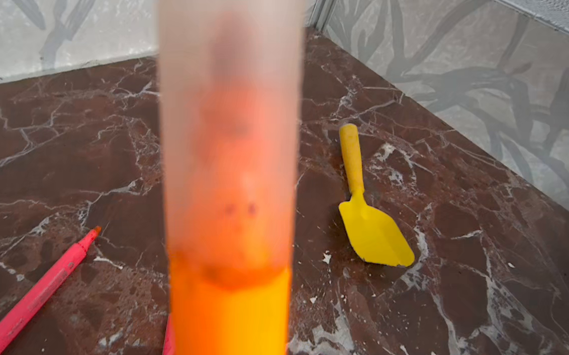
Find the real distance, not the image one, between the point at (x=478, y=22) and the point at (x=566, y=338). Answer in centimeters.
Answer:
47.0 centimeters
Roughly how far is the point at (x=562, y=252) from the point at (x=537, y=49) in the actual scene? Answer in centimeters.
Answer:
30.2 centimeters
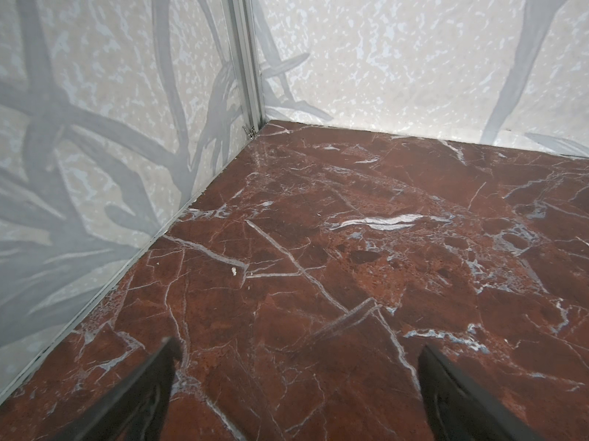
Find the real distance, not the image one, between the point at (x=570, y=180) and the point at (x=227, y=149). Answer in centimeters.
Answer:
47.0 centimeters
Roughly how far is the point at (x=320, y=379) from the point at (x=454, y=251) in the actual scene? Answer in centimeters.
Answer:
16.3 centimeters
